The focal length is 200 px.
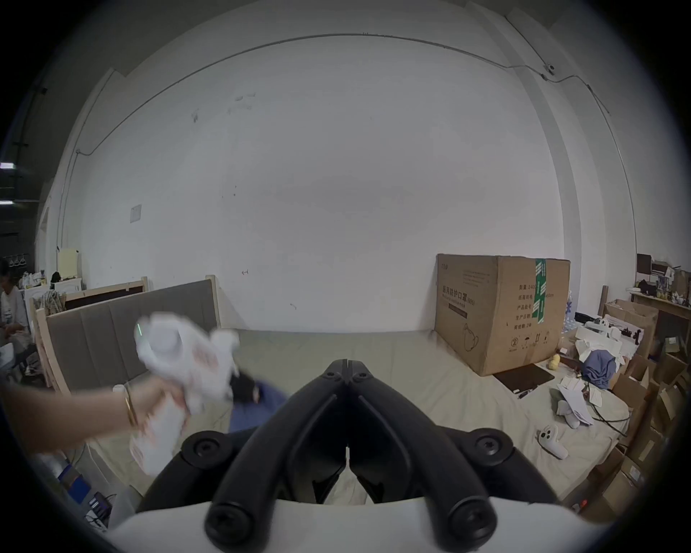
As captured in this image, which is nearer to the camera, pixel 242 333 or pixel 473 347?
pixel 473 347

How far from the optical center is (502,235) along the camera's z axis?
1.186m

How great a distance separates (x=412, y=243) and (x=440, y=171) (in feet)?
1.785

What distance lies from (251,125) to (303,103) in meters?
0.421

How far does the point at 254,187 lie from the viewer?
3.976 feet

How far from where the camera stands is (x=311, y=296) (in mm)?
1275

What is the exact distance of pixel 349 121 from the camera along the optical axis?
114.9cm

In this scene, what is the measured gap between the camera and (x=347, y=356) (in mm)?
941

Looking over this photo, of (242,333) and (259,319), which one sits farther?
(259,319)

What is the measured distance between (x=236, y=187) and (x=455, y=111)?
5.742 ft

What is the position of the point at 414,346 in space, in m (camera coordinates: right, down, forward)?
(0.369, 0.373, 1.017)

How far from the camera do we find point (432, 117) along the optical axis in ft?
3.652

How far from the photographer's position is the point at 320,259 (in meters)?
1.251

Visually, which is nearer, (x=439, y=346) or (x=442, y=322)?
(x=439, y=346)

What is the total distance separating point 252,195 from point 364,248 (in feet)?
2.712

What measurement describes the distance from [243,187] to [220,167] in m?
0.305

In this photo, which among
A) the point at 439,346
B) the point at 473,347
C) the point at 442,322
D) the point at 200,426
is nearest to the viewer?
the point at 200,426

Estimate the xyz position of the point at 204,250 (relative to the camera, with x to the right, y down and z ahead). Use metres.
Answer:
(-1.023, -0.194, 1.261)

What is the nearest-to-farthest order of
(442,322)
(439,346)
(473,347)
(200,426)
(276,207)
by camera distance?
(200,426) → (473,347) → (439,346) → (442,322) → (276,207)

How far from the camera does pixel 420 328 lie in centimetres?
127.7

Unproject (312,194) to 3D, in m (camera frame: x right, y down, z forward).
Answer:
(-0.201, -0.515, 1.211)

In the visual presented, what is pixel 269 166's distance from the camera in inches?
47.04

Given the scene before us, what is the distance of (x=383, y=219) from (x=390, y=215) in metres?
0.051
